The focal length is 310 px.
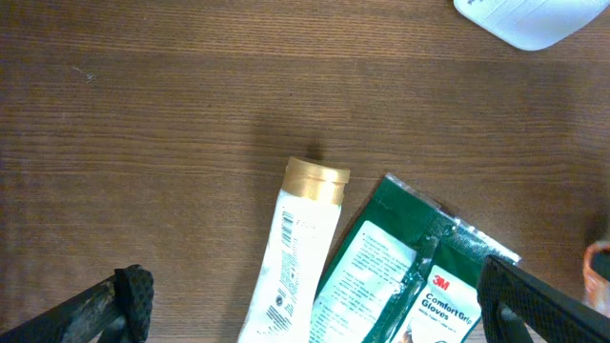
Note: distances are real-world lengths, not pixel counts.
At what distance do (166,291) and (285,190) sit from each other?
5.81 inches

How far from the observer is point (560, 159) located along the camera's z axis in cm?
27.1

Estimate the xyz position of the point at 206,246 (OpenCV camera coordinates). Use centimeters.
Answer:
(-8.7, 6.4, 26.8)

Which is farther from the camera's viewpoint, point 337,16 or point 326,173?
point 337,16

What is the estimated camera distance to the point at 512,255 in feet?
0.889

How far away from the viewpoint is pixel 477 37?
10.54 inches

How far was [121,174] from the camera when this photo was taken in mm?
265

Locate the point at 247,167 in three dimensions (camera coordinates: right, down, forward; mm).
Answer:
(-50, -4, 267)

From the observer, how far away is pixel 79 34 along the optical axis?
262 millimetres

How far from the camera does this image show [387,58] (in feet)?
0.875

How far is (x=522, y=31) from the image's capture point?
25.0 centimetres

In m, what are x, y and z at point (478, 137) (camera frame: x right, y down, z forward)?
(0.152, -0.030, 0.270)

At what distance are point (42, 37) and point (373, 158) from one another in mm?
302

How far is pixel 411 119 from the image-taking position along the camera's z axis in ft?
0.880

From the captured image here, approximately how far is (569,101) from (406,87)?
146 mm

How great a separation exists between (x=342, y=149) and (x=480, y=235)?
0.470 feet

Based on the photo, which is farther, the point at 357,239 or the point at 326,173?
the point at 357,239

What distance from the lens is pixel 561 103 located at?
270 millimetres

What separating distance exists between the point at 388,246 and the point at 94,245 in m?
0.253

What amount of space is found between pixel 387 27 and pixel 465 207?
0.171 meters
